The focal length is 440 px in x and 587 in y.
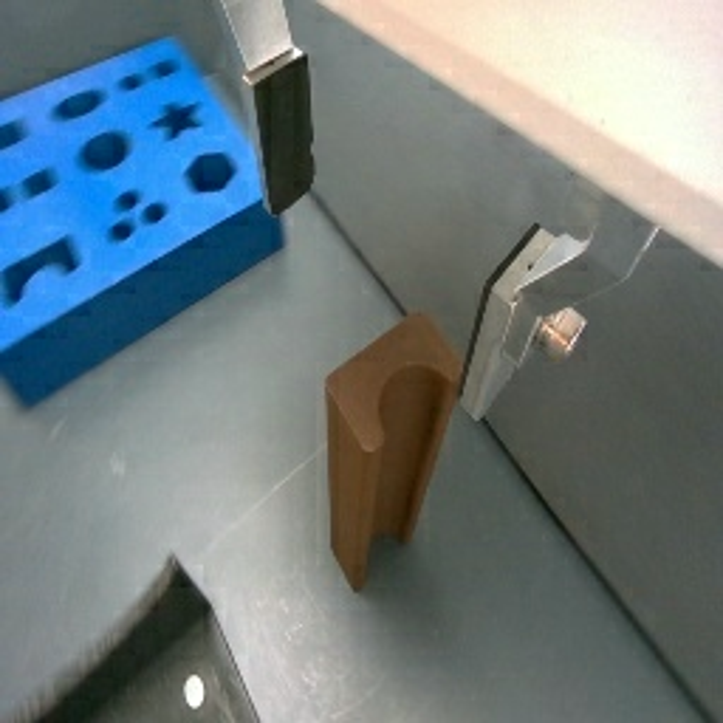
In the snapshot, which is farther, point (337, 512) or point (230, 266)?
point (230, 266)

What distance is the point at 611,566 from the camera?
27.4 centimetres

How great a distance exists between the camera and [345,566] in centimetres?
26.6

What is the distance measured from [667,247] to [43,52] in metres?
0.553

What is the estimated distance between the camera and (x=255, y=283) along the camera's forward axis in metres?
0.386

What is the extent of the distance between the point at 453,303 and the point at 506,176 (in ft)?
0.257

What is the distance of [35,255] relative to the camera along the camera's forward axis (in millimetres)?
330

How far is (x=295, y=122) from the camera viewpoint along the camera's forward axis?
132 millimetres

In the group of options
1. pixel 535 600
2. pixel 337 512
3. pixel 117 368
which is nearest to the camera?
pixel 337 512

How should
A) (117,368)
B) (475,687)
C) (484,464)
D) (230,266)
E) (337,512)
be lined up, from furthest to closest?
(230,266) → (117,368) → (484,464) → (475,687) → (337,512)

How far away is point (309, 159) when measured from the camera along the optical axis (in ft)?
0.464

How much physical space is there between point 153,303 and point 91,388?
2.64 inches

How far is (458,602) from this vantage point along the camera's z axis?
276 mm

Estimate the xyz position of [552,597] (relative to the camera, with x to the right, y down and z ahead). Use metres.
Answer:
(0.127, 0.113, 0.279)

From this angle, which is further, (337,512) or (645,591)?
(645,591)

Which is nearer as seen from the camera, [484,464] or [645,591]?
[645,591]

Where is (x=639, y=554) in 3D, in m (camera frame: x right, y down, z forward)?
(0.174, 0.088, 0.265)

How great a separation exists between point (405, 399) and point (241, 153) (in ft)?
0.901

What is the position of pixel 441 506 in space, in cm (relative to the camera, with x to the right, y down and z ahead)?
(6.1, 7.5, 30.3)

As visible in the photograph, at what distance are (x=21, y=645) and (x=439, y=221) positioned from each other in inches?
13.78

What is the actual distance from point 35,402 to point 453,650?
1.066 ft

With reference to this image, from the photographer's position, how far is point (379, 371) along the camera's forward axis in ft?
0.552

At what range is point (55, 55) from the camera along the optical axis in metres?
0.439
